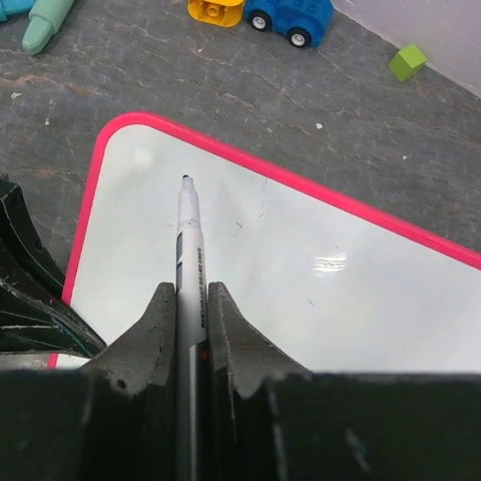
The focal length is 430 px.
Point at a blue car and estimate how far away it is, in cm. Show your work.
Location: (297, 19)
Edges: (250, 24), (328, 24)
Apparent size = 328 - 250 = 78 px
Actual size ~ 8.6 cm
Distance from the camera = focal length * actual size / apparent size = 430 * 8.6 / 78 = 47.4 cm
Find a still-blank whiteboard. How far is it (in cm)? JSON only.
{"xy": [371, 298], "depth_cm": 21.8}
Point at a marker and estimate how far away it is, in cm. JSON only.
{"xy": [190, 283], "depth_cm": 13.4}
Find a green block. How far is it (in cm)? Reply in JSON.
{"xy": [409, 60], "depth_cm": 47.2}
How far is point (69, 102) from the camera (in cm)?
45.6
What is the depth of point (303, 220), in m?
0.213
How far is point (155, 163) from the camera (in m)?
0.225
